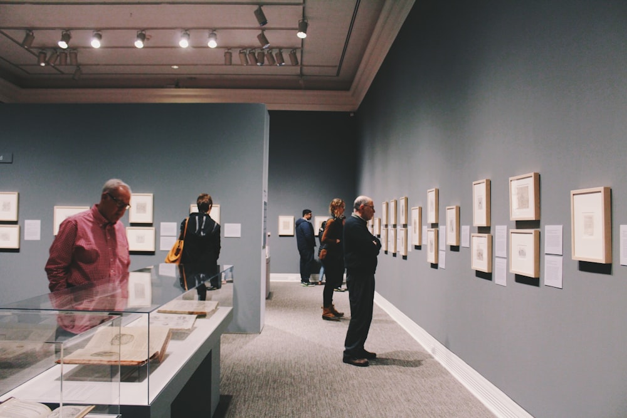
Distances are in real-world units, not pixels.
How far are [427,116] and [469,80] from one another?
45.3 inches

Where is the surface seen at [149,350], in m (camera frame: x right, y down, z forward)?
(-0.65, 0.56, 1.68)

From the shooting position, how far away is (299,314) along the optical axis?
22.6ft

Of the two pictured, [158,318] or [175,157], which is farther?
[175,157]

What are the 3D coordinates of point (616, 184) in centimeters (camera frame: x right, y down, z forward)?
(153, -12, 214)

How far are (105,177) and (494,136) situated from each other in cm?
500

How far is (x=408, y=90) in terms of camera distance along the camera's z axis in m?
5.91

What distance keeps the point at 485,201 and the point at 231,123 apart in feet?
12.0

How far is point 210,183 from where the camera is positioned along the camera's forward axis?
5852 mm

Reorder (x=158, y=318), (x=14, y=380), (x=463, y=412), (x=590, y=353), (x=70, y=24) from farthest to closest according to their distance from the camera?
1. (x=70, y=24)
2. (x=463, y=412)
3. (x=590, y=353)
4. (x=158, y=318)
5. (x=14, y=380)

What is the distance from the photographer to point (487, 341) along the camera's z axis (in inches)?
137

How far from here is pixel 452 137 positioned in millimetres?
4355

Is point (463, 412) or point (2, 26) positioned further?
point (2, 26)

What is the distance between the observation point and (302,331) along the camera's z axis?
578 cm

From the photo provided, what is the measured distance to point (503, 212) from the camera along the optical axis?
329cm

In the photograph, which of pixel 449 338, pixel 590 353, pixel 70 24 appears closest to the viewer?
pixel 590 353

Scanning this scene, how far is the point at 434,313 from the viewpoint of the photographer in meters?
4.77

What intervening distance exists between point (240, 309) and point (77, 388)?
4377mm

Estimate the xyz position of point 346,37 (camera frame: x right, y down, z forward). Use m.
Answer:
(0.62, -3.24, 8.03)

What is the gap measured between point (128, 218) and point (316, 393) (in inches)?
147

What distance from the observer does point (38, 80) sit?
10672 millimetres

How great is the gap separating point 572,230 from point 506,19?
177 centimetres

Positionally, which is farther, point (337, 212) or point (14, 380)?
point (337, 212)
